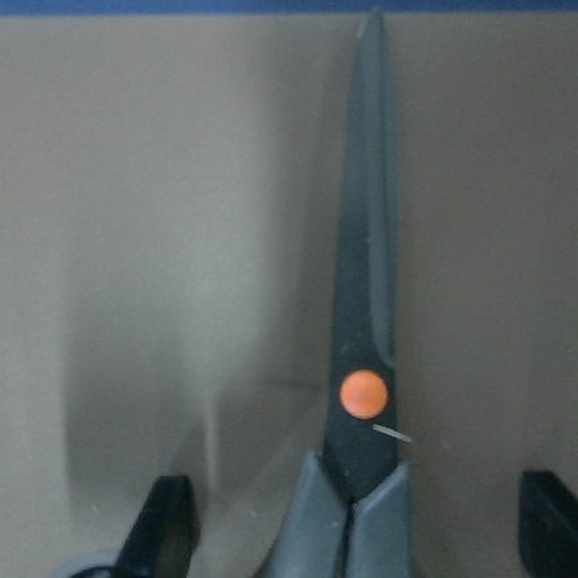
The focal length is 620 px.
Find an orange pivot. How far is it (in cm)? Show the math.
Location: (363, 394)
Edge pixels: (339, 395), (389, 395)
Span in pixels = 389 − 339 = 50 px
Physical span ≈ 1.1 cm
Distance from the camera = focal length × physical span ÷ span in pixels = 620 × 1.1 ÷ 50 = 13.6 cm
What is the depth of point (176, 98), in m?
0.138
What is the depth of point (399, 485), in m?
0.137
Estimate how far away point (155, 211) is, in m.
0.141
